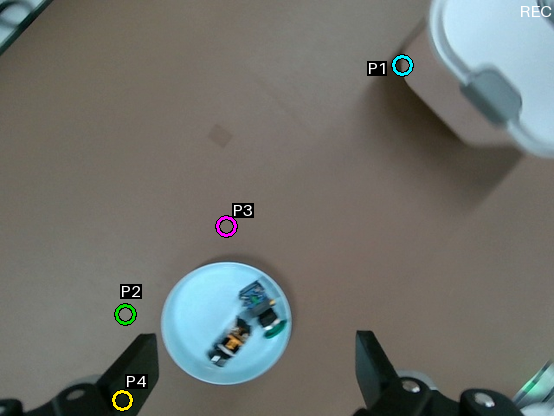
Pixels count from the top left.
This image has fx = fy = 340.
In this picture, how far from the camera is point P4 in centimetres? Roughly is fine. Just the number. 12
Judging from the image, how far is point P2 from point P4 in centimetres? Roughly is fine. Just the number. 42
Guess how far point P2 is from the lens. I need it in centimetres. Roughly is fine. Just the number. 49
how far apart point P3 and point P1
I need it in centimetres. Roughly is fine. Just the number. 34
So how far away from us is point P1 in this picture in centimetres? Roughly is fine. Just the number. 47
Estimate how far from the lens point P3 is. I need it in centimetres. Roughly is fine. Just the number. 49
